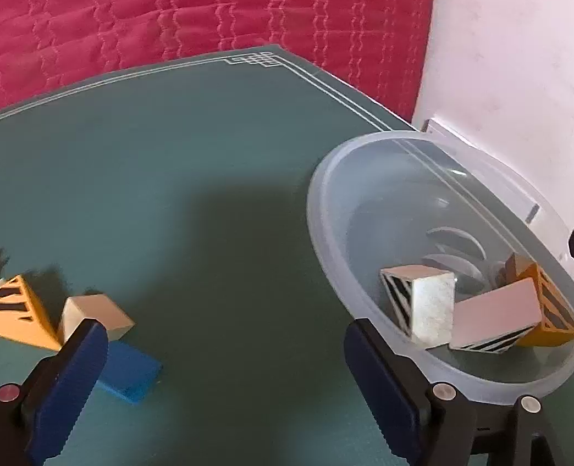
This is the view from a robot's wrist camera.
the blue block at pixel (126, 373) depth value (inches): 5.2
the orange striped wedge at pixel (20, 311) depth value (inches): 5.0
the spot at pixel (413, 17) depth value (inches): 26.5
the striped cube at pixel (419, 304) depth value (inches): 6.7
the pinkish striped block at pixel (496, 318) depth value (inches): 6.3
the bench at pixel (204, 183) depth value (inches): 9.9
